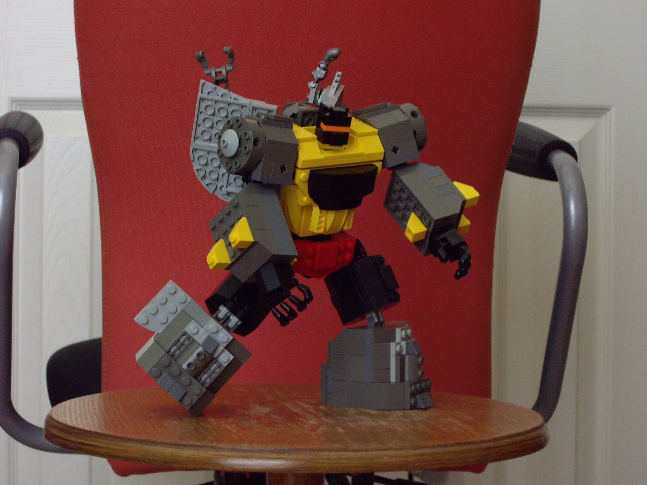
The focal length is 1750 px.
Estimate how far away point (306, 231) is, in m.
0.979
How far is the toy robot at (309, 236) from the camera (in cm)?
104.0
